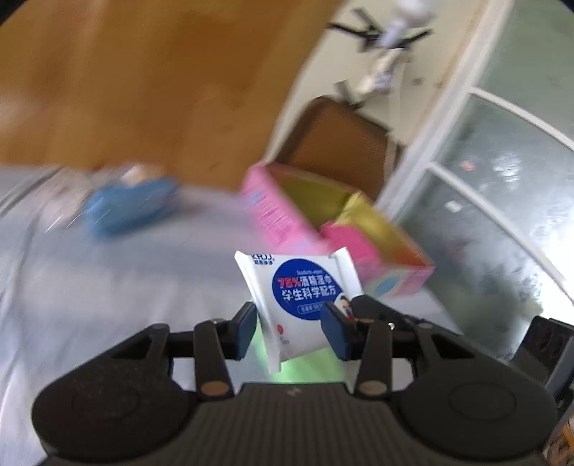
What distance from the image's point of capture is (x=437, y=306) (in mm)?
488

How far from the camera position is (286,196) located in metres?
0.56

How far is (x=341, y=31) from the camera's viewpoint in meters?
0.41

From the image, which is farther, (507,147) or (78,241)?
(507,147)

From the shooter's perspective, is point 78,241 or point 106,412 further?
point 78,241

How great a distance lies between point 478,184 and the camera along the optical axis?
1.720ft

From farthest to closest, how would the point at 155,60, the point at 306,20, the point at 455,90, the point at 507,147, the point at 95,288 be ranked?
the point at 455,90 → the point at 507,147 → the point at 306,20 → the point at 155,60 → the point at 95,288

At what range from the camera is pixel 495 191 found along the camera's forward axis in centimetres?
48.8

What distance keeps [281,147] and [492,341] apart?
2.076 ft

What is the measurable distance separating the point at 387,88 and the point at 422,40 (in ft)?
0.72

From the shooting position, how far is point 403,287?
1.383 feet

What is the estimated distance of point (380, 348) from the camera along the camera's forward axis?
7.6cm

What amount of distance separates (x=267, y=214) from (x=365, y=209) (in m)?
0.30

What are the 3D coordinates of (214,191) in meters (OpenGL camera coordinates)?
(-0.147, 0.101, -0.471)

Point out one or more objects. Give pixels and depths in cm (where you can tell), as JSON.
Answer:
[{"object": "wooden headboard", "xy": [144, 90], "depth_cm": 33.3}, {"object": "pale sheet", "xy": [108, 287], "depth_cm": 20.4}, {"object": "glass door", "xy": [484, 179]}, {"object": "open pink box", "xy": [287, 215], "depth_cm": 36.8}, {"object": "brown chair", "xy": [341, 151], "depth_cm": 57.2}]

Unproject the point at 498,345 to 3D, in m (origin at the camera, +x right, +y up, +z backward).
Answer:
(0.458, -0.224, -0.439)

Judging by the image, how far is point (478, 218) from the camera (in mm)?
521

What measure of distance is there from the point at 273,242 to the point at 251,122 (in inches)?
9.71
